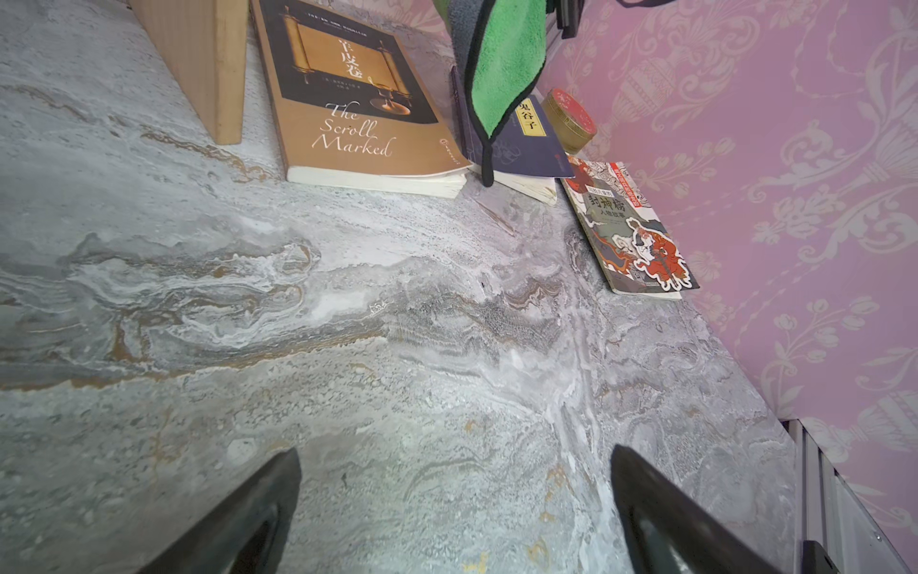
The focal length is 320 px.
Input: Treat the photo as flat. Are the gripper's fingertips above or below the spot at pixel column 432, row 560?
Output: Above
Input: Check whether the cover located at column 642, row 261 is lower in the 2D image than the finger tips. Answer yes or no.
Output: No
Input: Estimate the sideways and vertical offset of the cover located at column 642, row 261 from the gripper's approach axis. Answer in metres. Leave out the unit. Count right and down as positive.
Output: 0.250, 0.083
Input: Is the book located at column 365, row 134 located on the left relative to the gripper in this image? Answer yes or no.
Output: Yes
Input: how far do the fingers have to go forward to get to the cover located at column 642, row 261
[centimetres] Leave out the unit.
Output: 33.3
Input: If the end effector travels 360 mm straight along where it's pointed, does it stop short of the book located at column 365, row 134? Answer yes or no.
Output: No
